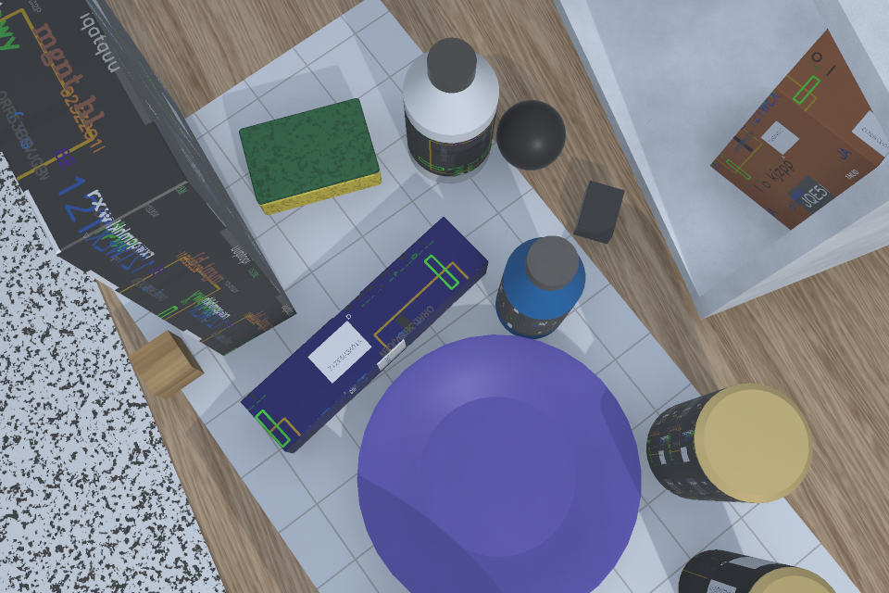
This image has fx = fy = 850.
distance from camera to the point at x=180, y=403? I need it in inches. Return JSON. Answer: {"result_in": 23.4}
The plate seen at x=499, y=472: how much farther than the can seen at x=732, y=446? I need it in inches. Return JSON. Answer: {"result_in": 4.4}
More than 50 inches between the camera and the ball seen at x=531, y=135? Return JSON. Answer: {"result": false}
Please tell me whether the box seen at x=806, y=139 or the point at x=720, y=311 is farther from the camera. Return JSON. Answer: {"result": "point at x=720, y=311"}
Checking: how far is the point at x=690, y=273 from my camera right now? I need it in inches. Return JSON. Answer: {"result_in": 23.8}
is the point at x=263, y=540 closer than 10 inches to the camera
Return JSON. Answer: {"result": false}
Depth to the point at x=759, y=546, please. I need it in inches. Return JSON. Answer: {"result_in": 22.7}
